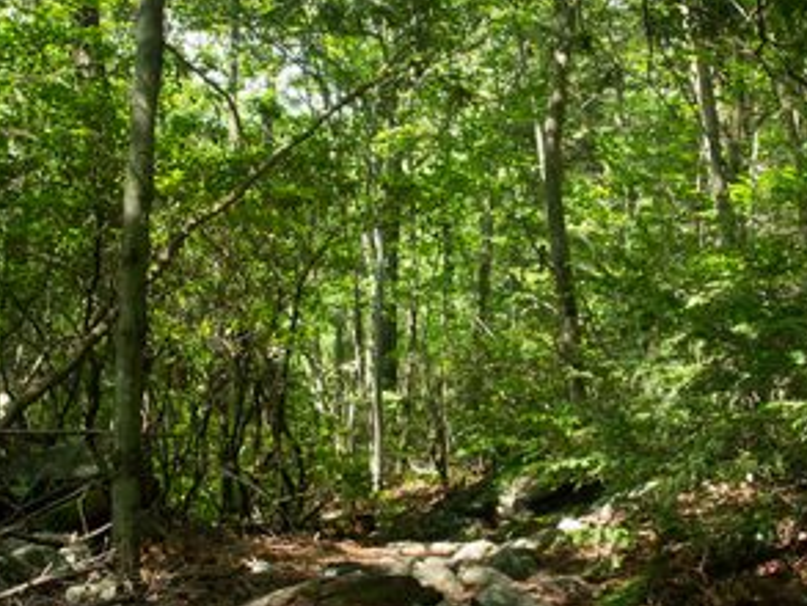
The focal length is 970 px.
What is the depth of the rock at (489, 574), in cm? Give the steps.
Opposite edges: (461, 581), (513, 581)
True span ≈ 36.4 cm
Apparent span = 513 - 461 = 52 px
Depth = focal length × true span / apparent span = 970 × 36.4 / 52 = 679.0 cm
